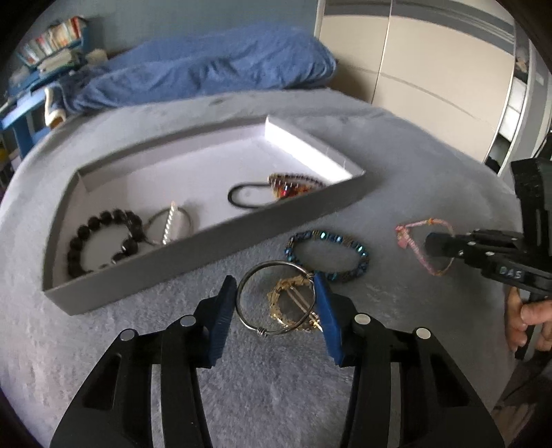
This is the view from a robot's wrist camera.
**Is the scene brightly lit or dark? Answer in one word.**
Bright

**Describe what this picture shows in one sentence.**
Black gripper fingers hold a thin ring above a grey bed with bracelets and a shallow tray on it, while a hand at the right holds another black gripper with a pinkish cord.

**Report the depth value at the rumpled blue blanket at column 206, row 69. Use m.**
0.671

**Please identify which of the surface at column 246, row 380 and the gold hair clip at column 293, row 303 is nearest the camera.**
surface at column 246, row 380

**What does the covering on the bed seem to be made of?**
It seems to be made of grey fabric.

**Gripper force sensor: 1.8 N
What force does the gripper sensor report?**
1.8 N

